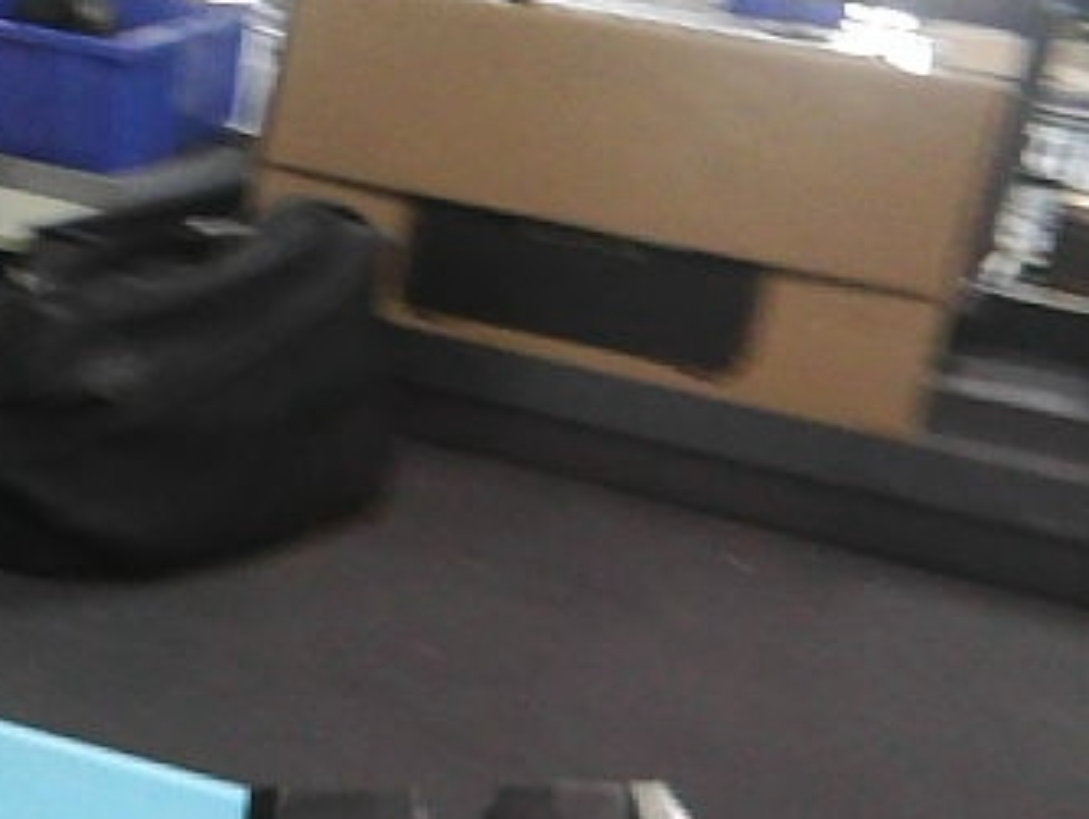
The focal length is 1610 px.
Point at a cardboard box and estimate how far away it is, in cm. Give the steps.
Location: (833, 171)
Edge pixels: (271, 112), (969, 264)
Size in the image = sqrt((969 - 271)**2 + (264 - 112)**2) = 714 px
Physical size ~ 46.9 cm
Depth = focal length * physical size / size in the image = 1610 * 46.9 / 714 = 105.8 cm
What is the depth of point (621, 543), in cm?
100.8
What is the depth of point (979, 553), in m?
1.002
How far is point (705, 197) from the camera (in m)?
1.024
